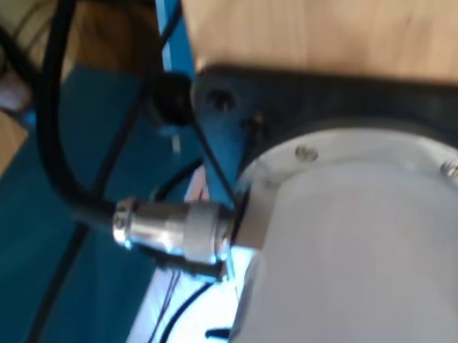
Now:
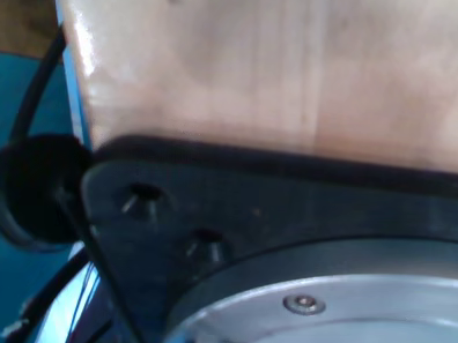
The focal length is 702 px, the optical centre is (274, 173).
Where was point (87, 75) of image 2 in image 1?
[194, 31]
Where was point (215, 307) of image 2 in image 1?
[260, 158]
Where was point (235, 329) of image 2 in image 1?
[272, 173]
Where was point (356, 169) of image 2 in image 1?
[329, 78]
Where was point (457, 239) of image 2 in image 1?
[383, 114]
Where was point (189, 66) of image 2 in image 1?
[241, 25]
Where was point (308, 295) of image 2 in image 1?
[308, 146]
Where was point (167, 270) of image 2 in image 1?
[235, 146]
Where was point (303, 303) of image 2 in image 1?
[306, 152]
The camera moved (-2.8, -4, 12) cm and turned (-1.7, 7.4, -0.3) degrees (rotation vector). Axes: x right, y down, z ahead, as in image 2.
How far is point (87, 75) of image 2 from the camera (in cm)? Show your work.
Same point in image 1: (194, 31)
Lens distortion: small
Corrected for the turn = (194, 31) rotated by (1.7, -7.4, 0.3) degrees = (100, 5)
Shift in y = 5 - 75 = -70 px
Pixels from centre = 5 - 173 = -168 px
Depth = (focal length * move down - pixels from centre * move ahead) / shift = (702 * (-4) - (-168) * 12) / (-70) = (-2808 - (-2016)) / (-70) = -792 / (-70) = 11.3 cm
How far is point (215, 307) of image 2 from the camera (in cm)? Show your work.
Same point in image 1: (260, 158)
Lens distortion: small
Corrected for the turn = (260, 158) rotated by (1.7, -7.4, 0.3) degrees = (169, 137)
Shift in y = 137 - 307 = -170 px
Pixels from centre = 137 - 173 = -36 px
Depth = (focal length * move down - pixels from centre * move ahead) / shift = (702 * (-4) - (-36) * 12) / (-170) = (-2808 - (-432)) / (-170) = -2376 / (-170) = 14.0 cm
